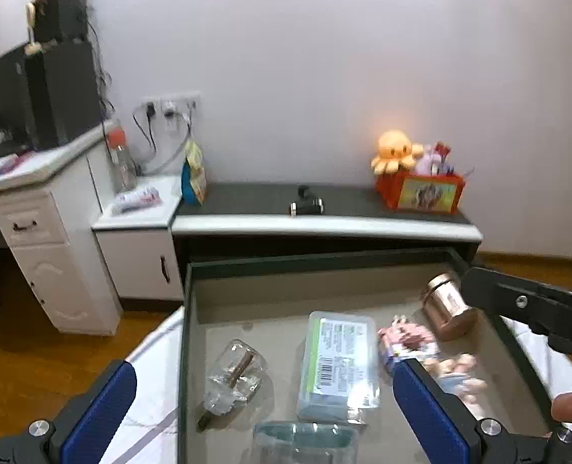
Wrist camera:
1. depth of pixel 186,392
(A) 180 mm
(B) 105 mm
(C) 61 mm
(A)
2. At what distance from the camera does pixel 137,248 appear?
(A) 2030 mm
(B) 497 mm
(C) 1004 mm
(C)
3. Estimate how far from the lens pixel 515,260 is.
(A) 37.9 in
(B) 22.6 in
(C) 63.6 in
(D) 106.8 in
(C)
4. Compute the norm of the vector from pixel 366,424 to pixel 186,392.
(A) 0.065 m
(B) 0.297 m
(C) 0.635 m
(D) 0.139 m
(D)
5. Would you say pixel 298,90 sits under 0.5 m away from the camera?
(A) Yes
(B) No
(B)
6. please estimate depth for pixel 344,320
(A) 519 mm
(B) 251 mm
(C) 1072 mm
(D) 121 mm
(B)
